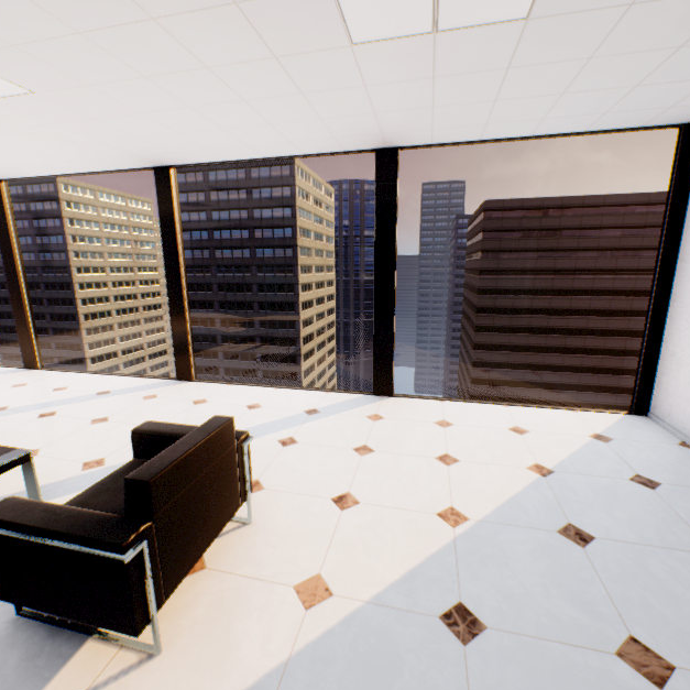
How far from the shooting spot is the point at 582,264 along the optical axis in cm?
5279

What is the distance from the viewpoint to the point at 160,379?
542 cm

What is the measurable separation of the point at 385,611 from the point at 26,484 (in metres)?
2.59

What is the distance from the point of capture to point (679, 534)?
7.36 feet

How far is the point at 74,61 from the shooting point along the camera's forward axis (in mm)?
2305

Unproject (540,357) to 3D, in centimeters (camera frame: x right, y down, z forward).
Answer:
(3151, 196, 5684)

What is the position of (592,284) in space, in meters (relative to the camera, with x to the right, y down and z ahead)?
(37.21, -9.10, 53.05)

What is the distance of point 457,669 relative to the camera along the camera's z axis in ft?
4.91

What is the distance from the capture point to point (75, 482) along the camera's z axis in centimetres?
281

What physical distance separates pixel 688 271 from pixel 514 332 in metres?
58.6

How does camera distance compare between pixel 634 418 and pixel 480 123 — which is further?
pixel 634 418

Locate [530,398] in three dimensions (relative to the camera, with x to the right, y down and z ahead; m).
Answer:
(30.81, 8.96, 58.56)

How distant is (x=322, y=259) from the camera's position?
79.7 metres

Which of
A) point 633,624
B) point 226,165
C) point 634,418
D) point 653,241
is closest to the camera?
point 633,624

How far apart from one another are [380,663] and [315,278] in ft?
247

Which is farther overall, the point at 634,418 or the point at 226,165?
the point at 226,165

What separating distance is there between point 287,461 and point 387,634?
1.65m

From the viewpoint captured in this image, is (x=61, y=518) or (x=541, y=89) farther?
(x=541, y=89)

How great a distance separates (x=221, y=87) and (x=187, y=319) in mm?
3240

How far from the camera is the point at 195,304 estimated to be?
71386 millimetres

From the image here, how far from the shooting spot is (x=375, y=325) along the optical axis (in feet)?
14.7

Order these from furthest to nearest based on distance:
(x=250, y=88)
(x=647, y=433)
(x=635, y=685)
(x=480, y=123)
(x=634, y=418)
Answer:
(x=634, y=418), (x=647, y=433), (x=480, y=123), (x=250, y=88), (x=635, y=685)

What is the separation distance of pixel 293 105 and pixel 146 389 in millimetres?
4088
